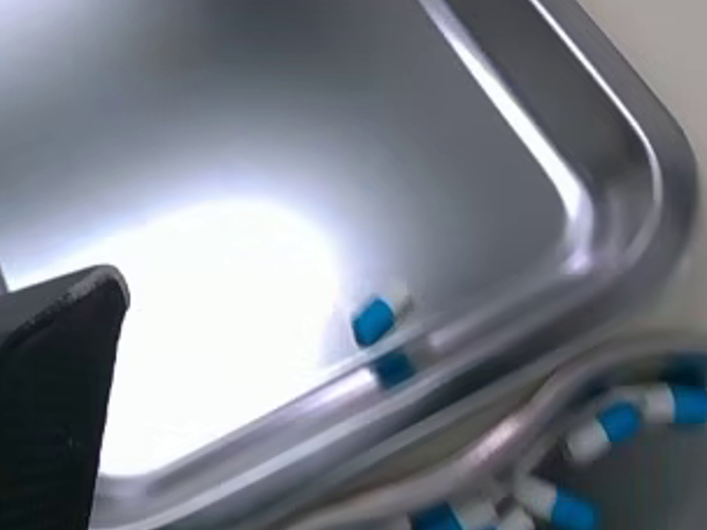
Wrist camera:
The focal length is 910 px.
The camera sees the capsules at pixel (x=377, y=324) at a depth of 24.8cm.
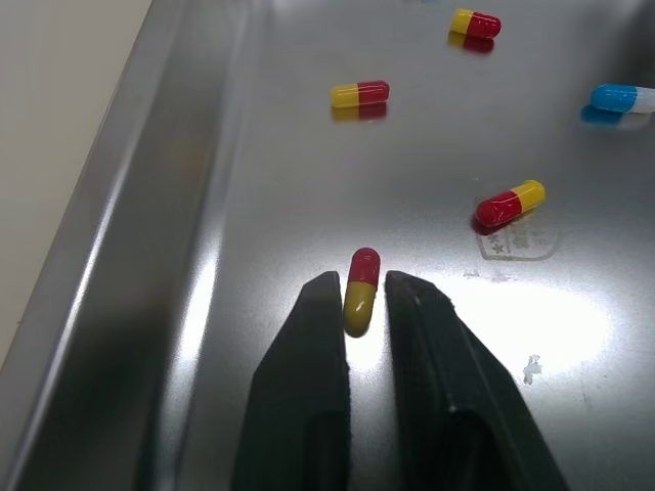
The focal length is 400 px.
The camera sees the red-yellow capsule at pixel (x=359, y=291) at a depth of 9.9cm.
